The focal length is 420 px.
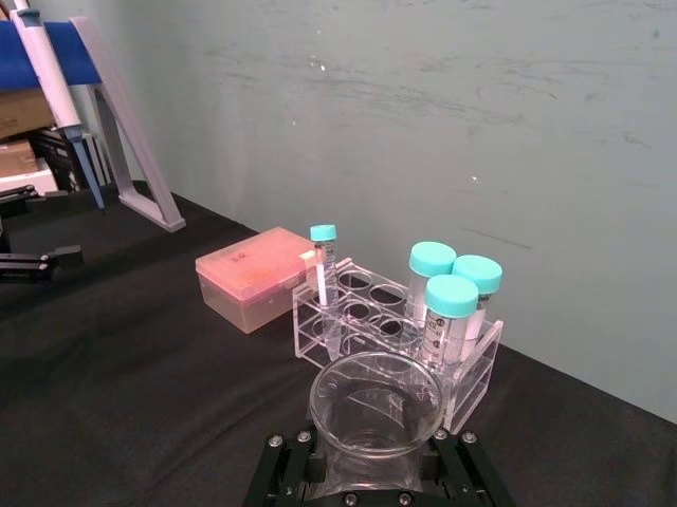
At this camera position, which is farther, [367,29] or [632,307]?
[367,29]

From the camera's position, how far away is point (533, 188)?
597 mm

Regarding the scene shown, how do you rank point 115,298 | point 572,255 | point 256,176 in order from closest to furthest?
1. point 115,298
2. point 572,255
3. point 256,176

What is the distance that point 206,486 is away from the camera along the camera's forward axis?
290mm

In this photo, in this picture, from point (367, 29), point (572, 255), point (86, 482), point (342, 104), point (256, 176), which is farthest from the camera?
point (256, 176)

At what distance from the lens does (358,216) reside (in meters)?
0.84

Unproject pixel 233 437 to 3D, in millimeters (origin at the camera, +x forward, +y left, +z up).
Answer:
(319, 80, -142)

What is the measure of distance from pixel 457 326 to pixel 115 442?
0.892 ft

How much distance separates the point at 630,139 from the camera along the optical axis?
50.1 centimetres

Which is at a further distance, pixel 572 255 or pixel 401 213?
pixel 401 213

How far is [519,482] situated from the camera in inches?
11.43

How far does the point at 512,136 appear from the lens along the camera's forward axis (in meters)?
0.59

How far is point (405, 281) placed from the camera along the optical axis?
32.32 inches

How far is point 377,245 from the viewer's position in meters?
0.84

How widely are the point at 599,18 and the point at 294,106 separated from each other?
53.3cm

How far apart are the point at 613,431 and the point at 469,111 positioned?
1.506 feet

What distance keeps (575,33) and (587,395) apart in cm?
42.1

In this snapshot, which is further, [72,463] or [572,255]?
[572,255]

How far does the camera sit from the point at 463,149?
25.31 inches

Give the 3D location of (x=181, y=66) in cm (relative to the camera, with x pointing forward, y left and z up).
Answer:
(103.7, 39.2, 47.3)

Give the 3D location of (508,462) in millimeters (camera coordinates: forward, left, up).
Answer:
(302, -125, -152)

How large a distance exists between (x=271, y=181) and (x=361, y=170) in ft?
0.90

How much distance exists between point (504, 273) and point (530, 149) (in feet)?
0.67
